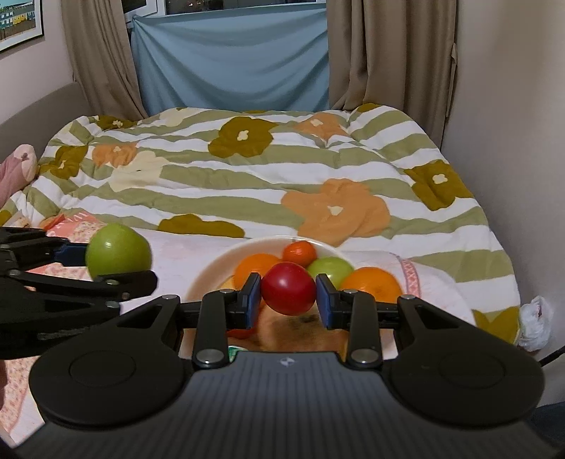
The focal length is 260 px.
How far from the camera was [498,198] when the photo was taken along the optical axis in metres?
0.753

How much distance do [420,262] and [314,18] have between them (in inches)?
49.10

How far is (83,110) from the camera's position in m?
1.193

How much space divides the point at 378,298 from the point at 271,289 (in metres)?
0.107

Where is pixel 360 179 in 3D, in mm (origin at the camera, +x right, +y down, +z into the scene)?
(215, -111, 738)

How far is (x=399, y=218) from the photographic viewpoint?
62.8 cm

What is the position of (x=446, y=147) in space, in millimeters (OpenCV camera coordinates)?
(839, -367, 1163)

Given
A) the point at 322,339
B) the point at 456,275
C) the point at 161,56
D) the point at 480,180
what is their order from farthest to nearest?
the point at 161,56 → the point at 480,180 → the point at 456,275 → the point at 322,339

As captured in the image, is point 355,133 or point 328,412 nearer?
point 328,412

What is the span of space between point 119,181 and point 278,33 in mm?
1052

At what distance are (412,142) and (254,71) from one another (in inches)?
36.23

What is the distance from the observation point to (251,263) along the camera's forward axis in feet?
0.849

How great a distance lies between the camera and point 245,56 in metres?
1.227

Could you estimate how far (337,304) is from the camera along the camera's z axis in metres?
0.100

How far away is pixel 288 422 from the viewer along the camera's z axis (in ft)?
0.123

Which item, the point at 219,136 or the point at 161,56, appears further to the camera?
the point at 161,56

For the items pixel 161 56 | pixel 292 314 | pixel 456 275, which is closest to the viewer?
pixel 292 314

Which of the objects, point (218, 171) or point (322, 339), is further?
point (218, 171)

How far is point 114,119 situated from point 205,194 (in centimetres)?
104.6

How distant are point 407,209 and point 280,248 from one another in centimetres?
46.9

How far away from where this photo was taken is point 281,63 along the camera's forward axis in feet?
4.074

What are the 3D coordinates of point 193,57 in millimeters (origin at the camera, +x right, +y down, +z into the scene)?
(-525, -909, 1229)

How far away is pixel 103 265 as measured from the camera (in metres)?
0.142
